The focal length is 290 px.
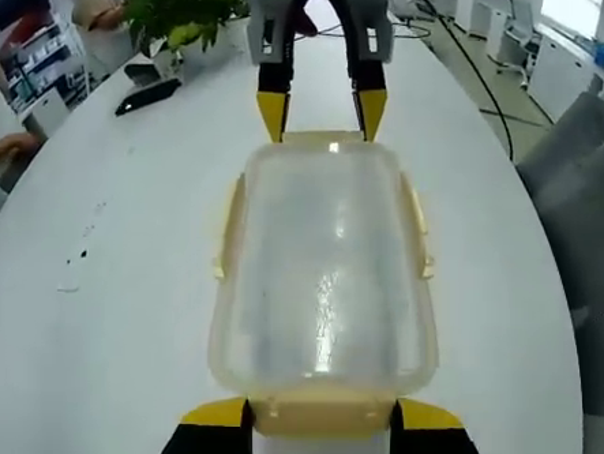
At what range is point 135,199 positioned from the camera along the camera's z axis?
354mm

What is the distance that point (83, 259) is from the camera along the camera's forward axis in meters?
0.31

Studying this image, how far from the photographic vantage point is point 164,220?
321 mm

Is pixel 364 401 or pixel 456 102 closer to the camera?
pixel 364 401

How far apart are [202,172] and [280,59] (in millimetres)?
226

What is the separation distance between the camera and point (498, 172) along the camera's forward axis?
314 mm

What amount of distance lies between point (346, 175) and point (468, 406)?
0.20 m

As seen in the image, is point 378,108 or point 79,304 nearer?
point 378,108

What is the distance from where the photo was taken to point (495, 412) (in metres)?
0.16

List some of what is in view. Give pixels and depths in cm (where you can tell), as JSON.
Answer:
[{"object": "white table", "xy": [96, 285], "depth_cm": 27.9}, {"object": "clear plastic container", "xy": [325, 271]}]

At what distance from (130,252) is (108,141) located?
35.8cm

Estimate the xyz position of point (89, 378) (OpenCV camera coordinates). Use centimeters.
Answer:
(-23.1, 14.6, 21.2)

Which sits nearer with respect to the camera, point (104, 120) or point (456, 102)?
point (456, 102)

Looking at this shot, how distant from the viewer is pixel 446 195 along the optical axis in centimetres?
29.5

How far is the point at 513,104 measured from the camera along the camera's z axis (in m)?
1.97

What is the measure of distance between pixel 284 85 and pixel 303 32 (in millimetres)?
59

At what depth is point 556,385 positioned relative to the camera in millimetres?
155

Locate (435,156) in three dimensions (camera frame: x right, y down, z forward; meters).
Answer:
(0.169, -0.096, 0.337)
